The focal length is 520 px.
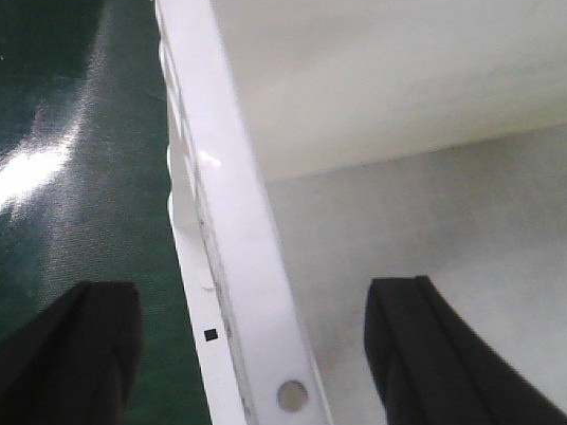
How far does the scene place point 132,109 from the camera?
0.371m

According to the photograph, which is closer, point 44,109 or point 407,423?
point 407,423

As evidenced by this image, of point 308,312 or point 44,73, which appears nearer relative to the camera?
point 308,312

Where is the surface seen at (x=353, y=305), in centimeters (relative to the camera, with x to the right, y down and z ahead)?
(4.5, 5.9, 34.2)

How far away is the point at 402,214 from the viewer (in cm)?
36.7

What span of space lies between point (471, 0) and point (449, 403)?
18.2 centimetres

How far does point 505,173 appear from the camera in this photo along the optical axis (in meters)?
0.392

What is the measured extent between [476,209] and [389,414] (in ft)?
1.001

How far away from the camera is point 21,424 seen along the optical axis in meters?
0.072

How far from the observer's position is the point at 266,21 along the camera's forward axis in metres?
0.187

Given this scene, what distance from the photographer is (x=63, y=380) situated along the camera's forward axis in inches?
3.16

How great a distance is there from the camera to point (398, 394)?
90mm

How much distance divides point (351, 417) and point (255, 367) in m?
0.231

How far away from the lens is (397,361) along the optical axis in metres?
0.091

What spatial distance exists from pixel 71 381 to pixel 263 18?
14.4 centimetres

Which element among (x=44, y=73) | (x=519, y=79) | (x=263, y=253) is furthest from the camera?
(x=44, y=73)

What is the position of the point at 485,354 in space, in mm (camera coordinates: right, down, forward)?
(32, 23, 88)

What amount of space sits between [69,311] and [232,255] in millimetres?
37

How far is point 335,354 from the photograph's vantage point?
1.081 ft

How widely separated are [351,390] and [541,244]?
170 millimetres

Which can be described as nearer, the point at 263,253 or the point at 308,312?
the point at 263,253

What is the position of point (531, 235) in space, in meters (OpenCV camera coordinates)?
(0.172, 0.015, 0.379)

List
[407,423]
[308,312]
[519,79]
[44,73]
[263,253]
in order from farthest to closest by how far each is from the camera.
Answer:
1. [44,73]
2. [308,312]
3. [519,79]
4. [263,253]
5. [407,423]
